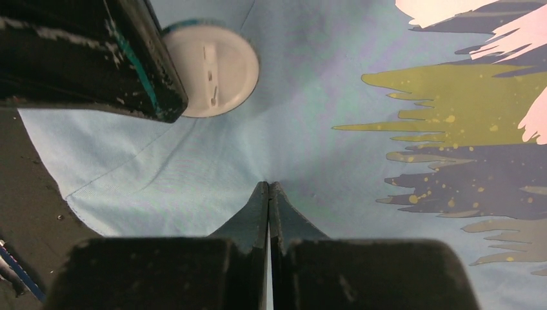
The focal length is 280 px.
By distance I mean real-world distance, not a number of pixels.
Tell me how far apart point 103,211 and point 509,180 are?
233 mm

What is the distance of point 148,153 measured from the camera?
152mm

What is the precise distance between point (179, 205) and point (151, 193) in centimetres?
1.7

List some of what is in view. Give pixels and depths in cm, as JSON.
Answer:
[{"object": "light blue T-shirt", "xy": [335, 58], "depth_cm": 15.1}]

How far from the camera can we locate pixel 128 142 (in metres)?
0.15

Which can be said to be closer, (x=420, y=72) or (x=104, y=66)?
(x=104, y=66)

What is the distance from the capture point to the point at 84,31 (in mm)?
67

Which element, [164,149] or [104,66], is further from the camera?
[164,149]

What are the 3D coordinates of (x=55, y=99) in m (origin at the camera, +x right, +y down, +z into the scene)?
(-0.060, -0.016, 0.076)

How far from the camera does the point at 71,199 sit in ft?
0.50

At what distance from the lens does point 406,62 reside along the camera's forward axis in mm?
154

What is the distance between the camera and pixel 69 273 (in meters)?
0.03

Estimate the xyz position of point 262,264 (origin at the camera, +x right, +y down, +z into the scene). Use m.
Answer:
(-0.002, 0.022, 0.056)

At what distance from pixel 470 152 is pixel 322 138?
86mm

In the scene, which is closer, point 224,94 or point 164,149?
point 224,94

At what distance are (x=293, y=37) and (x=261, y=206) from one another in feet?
0.31

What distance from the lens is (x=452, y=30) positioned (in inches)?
6.04

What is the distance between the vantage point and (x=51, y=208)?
154mm
